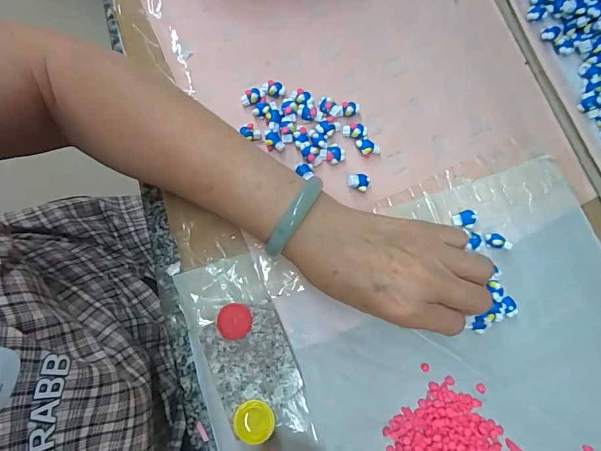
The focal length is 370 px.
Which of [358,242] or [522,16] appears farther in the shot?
[522,16]

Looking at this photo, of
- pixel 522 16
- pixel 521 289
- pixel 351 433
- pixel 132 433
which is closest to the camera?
pixel 132 433

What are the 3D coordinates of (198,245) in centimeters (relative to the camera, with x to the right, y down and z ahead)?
(-8.7, 1.7, 31.8)

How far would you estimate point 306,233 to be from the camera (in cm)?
25.1

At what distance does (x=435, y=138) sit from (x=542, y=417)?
0.246 meters

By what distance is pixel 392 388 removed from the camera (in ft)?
0.966

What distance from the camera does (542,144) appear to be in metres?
0.346

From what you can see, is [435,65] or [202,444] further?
[435,65]

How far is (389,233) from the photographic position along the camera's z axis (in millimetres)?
254

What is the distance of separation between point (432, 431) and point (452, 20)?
1.254 feet

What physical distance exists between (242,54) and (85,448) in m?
0.334

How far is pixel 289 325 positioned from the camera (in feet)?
0.997

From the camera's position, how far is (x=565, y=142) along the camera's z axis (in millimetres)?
351

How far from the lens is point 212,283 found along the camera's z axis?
30.8 centimetres

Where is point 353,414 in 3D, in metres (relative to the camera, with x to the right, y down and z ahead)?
(0.041, 0.146, 0.290)

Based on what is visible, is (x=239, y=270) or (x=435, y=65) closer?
(x=239, y=270)

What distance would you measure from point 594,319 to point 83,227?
469 millimetres

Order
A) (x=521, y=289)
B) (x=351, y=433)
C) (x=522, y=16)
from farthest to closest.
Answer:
(x=522, y=16)
(x=521, y=289)
(x=351, y=433)

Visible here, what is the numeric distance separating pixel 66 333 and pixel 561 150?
0.422m

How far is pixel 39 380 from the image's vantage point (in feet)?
0.636

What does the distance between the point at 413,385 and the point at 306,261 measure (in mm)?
139

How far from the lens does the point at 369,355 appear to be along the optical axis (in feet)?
0.982

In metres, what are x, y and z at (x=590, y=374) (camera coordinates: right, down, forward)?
(0.230, 0.118, 0.296)
